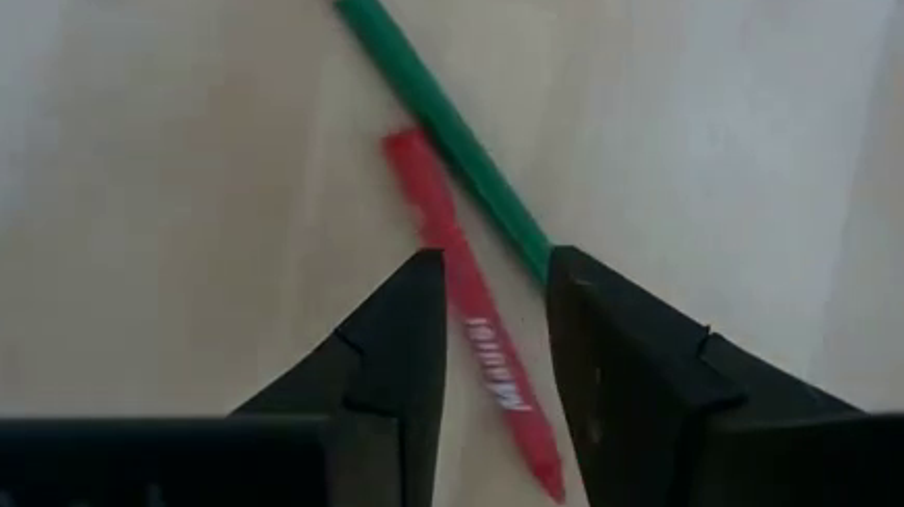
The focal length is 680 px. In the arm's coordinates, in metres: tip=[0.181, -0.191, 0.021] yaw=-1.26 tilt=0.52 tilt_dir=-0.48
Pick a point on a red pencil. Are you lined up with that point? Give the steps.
Red pencil: pixel (474, 329)
Spot straight below the gripper: (419, 259)
Error right in the picture ~ 0.013 m
Error up in the picture ~ -0.016 m
Picture right, in the arm's axes = (cos(yaw), sin(yaw)) = (cos(-1.26), sin(-1.26)) = (0.306, -0.952)
Picture up, in the arm's axes = (-sin(yaw), cos(yaw)) = (0.952, 0.306)
Move = error right * picture right + error up * picture up = 0.013 * (0.306, -0.952) + (-0.016) * (0.952, 0.306) = (-0.011, -0.017) m
New position = tip + move = (0.181, -0.191) + (-0.011, -0.017) = (0.170, -0.208) m
Length of the move = sqrt((-0.011)**2 + (-0.017)**2) = 0.02025 m
Lined up (within 0.02 m)? 0.02025 >= 0.02, so no
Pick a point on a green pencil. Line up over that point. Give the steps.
Green pencil: pixel (424, 98)
Spot straight below the gripper: (419, 259)
Error right in the picture ~ 0.000 m
Error up in the picture ~ 0.034 m
Picture right, in the arm's axes = (cos(yaw), sin(yaw)) = (cos(-1.26), sin(-1.26)) = (0.306, -0.952)
Picture up, in the arm's axes = (-sin(yaw), cos(yaw)) = (0.952, 0.306)
Move = error right * picture right + error up * picture up = 0.000 * (0.306, -0.952) + 0.034 * (0.952, 0.306) = (0.032, 0.010) m
New position = tip + move = (0.181, -0.191) + (0.032, 0.010) = (0.213, -0.181) m
Length of the move = sqrt(0.032**2 + 0.010**2) = 0.034 m
Already lined up (within 0.02 m)? 0.034 >= 0.02, so no
